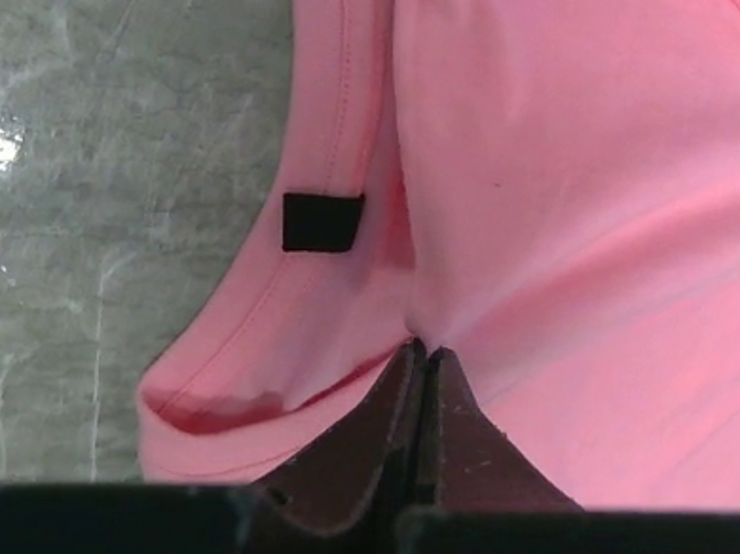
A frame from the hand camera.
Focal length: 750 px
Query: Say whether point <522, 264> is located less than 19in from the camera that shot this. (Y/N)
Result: Y
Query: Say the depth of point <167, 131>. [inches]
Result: ~7.4in
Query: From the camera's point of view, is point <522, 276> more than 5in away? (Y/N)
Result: Y
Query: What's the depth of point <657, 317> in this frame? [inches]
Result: ~10.3in
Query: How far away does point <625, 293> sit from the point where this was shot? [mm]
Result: ~230mm
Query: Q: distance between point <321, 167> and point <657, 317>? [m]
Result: ~0.141m
